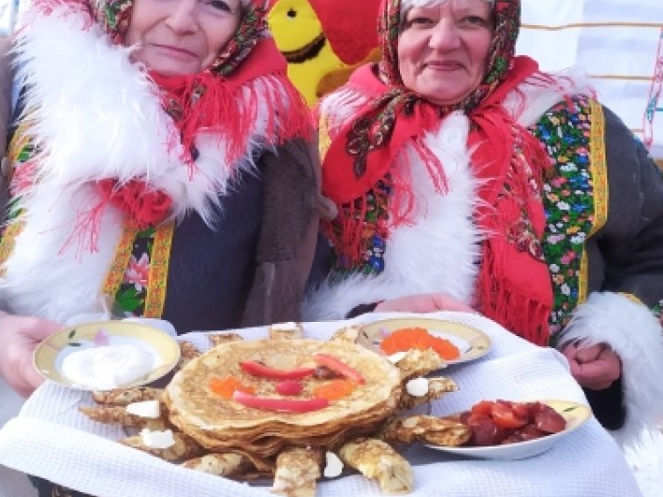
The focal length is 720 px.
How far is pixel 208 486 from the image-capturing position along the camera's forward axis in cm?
76

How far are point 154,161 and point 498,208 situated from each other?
2.87 feet

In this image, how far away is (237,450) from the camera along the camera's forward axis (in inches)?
35.1

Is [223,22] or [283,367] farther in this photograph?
[223,22]

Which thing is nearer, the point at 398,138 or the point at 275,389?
the point at 275,389

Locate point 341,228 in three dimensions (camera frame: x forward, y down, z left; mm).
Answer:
(1798, -49, -22)

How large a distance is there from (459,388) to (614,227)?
3.06 ft

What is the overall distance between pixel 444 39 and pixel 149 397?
1.26m

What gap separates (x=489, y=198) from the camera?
1.80 m

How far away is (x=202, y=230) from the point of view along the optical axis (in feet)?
4.70

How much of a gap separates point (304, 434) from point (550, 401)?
349 millimetres

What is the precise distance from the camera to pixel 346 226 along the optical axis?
1.79 meters

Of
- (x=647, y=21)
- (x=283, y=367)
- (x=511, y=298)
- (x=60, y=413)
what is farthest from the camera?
(x=647, y=21)

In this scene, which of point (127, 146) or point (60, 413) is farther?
point (127, 146)

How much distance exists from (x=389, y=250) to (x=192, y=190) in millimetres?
583

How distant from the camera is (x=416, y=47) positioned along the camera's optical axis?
1906mm

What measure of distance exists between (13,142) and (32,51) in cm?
19

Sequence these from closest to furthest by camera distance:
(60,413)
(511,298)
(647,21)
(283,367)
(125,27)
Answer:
(60,413) → (283,367) → (125,27) → (511,298) → (647,21)

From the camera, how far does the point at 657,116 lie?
5.27m

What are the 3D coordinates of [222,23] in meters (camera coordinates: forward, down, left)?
(1.47, -0.47, 0.23)

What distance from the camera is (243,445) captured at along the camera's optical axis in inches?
34.8

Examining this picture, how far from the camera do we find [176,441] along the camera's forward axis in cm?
89

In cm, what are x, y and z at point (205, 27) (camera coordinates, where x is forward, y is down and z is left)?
(145, -45, 26)
